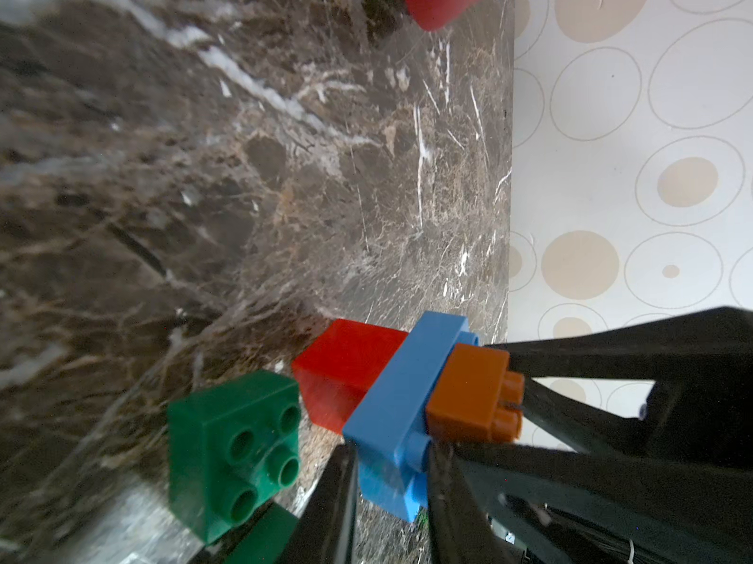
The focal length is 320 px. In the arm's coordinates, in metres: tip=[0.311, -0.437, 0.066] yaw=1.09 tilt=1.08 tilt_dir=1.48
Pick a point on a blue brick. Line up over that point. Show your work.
Blue brick: pixel (401, 389)
Going straight down, the gripper lands at: (389, 459)
Error right in the picture ≈ 0.011 m
Error up in the picture ≈ 0.015 m
Picture right, in the arm's axes = (cos(yaw), sin(yaw)) = (cos(1.09), sin(1.09)) = (0.462, 0.887)
Picture up, in the arm's axes = (-sin(yaw), cos(yaw)) = (-0.887, 0.462)
Move = error right × picture right + error up × picture up = 0.011 × (0.462, 0.887) + 0.015 × (-0.887, 0.462) = (-0.008, 0.017) m
Target = tip + move = (0.311, -0.437) + (-0.008, 0.017) = (0.303, -0.420) m
Distance to move = √((-0.008)² + 0.017²) = 0.019 m
Lined up before the move (within 0.02 m)? 0.019 < 0.02, so yes
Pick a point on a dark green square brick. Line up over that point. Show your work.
Dark green square brick: pixel (229, 438)
Going straight down, the gripper lands at: (389, 459)
Error right in the picture ≈ -0.031 m
Error up in the picture ≈ 0.013 m
Picture right, in the arm's axes = (cos(yaw), sin(yaw)) = (cos(1.09), sin(1.09)) = (0.462, 0.887)
Picture up, in the arm's axes = (-sin(yaw), cos(yaw)) = (-0.887, 0.462)
Move = error right × picture right + error up × picture up = -0.031 × (0.462, 0.887) + 0.013 × (-0.887, 0.462) = (-0.026, -0.021) m
Target = tip + move = (0.311, -0.437) + (-0.026, -0.021) = (0.285, -0.458) m
Distance to move = √((-0.026)² + (-0.021)²) = 0.033 m
Lined up before the move (within 0.02 m)? 0.033 ≥ 0.02, so no
